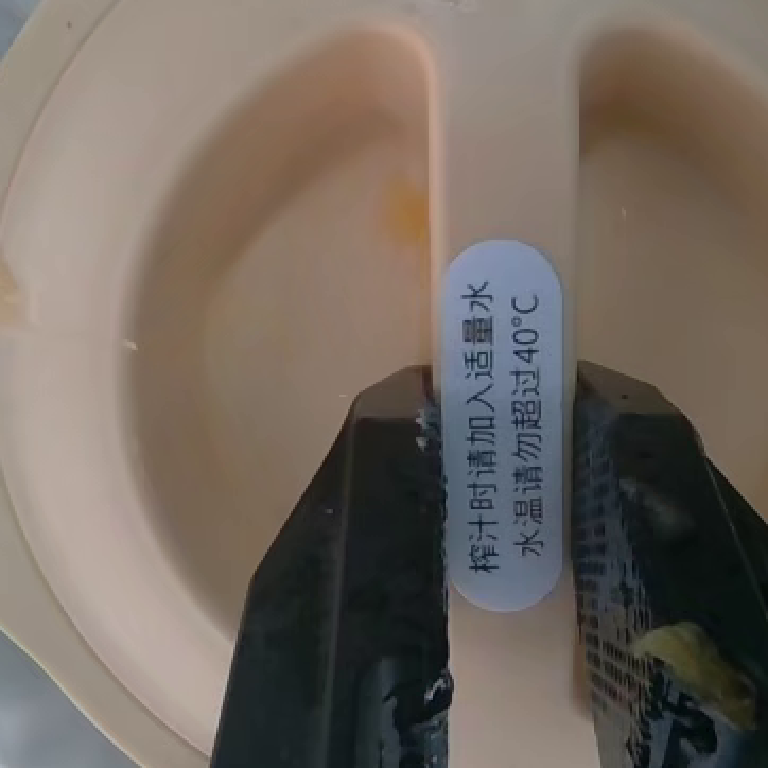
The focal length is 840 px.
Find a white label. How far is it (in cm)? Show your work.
Pixel: (503, 391)
Endpoints: (502, 240), (502, 609)
Span in the image = 609 - 240 = 369 px
Real span ≈ 4.0 cm
Distance from the camera = focal length * real span / span in the image = 840 * 4.0 / 369 = 9.1 cm
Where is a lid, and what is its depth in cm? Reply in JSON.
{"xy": [635, 47], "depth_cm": 9.7}
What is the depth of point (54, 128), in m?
0.096
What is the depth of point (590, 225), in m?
0.108
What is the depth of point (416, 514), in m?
0.070
